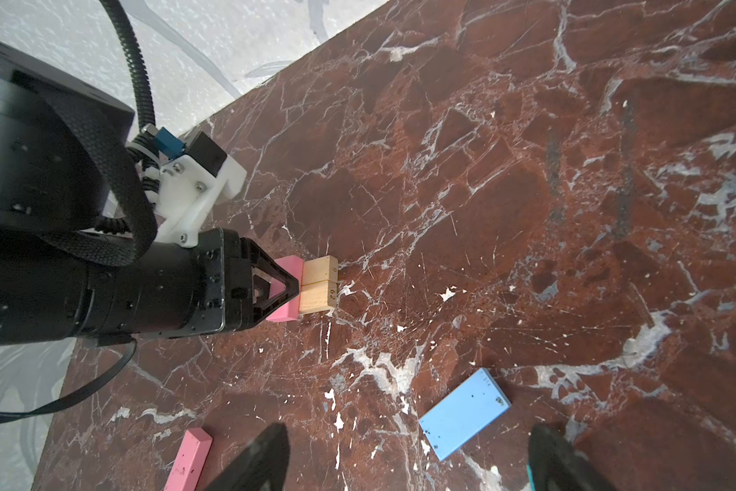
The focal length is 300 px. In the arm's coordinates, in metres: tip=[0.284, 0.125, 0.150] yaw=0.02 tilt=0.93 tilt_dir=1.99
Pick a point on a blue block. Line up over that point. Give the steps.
Blue block: at (475, 403)
Spot straight below the gripper: (488, 411)
Gap right in the picture ≈ -0.008 m
Gap up in the picture ≈ 0.004 m
Picture right, in the arm's axes = (cos(yaw), sin(yaw)) = (cos(0.02), sin(0.02)) = (1.000, 0.020)
Picture up, in the arm's axes = (-sin(yaw), cos(yaw)) = (-0.020, 1.000)
Move = gap right · picture right + gap up · picture up = -0.008 · (1.000, 0.020) + 0.004 · (-0.020, 1.000) = (-0.008, 0.004) m
Target = tip + move = (0.284, 0.125) + (-0.008, 0.004) = (0.276, 0.129) m
Length of the move = √((-0.008)² + 0.004²) = 0.009 m
Lined up to begin with (within 0.02 m)? 0.009 < 0.02, so yes
